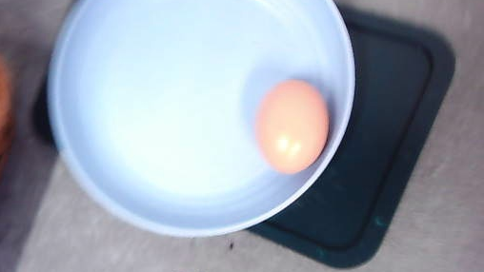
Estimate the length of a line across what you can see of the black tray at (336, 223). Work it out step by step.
Physical span ≈ 16.3 cm
Edge pixels: (309, 256), (404, 24)
Span in the image = √((404 − 309)² + (256 − 24)²) = 251 px
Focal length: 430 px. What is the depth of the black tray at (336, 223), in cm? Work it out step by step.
Distance from the camera = focal length × physical span ÷ span in the image = 430 × 16.3 ÷ 251 = 27.9 cm
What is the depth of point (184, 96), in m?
0.306
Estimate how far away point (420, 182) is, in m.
0.279
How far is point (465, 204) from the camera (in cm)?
27.2
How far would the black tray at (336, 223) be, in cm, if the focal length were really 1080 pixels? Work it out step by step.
Distance from the camera = focal length × physical span ÷ span in the image = 1080 × 16.3 ÷ 251 = 70.1 cm
